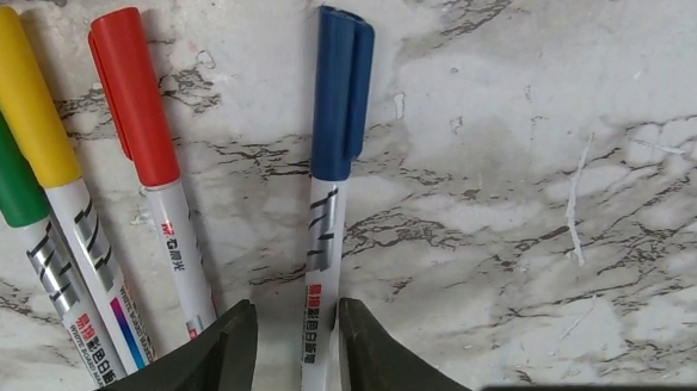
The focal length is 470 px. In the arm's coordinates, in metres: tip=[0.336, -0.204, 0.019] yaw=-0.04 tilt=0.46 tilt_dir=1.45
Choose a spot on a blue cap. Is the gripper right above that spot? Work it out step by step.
Blue cap: at (345, 36)
Going straight down, the gripper lands at: (296, 303)
Error right in the picture ≈ 0.013 m
Error up in the picture ≈ 0.080 m
Picture right, in the arm's axes = (cos(yaw), sin(yaw)) = (cos(-0.04), sin(-0.04)) = (0.999, -0.040)
Picture up, in the arm's axes = (-sin(yaw), cos(yaw)) = (0.040, 0.999)
Move = error right × picture right + error up × picture up = 0.013 × (0.999, -0.040) + 0.080 × (0.040, 0.999) = (0.016, 0.079) m
Target = tip + move = (0.336, -0.204) + (0.016, 0.079) = (0.352, -0.125) m
Length of the move = √(0.016² + 0.079²) = 0.081 m
Lined up (within 0.02 m)? 0.081 ≥ 0.02, so no
